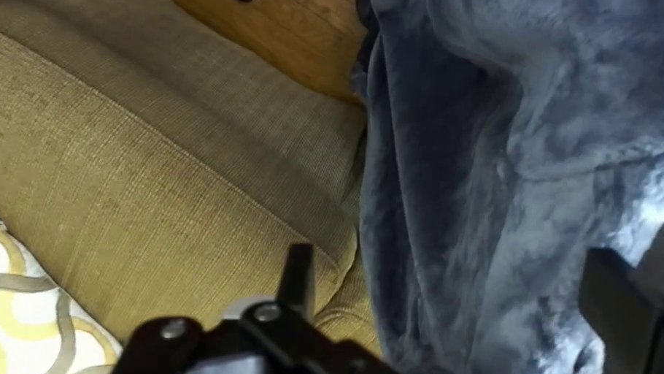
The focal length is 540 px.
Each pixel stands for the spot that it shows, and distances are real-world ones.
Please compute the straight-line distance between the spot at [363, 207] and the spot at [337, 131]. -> 29.4 cm
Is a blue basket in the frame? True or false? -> false
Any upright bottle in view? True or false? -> false
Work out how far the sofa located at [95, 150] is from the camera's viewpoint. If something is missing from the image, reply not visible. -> 63.0 cm
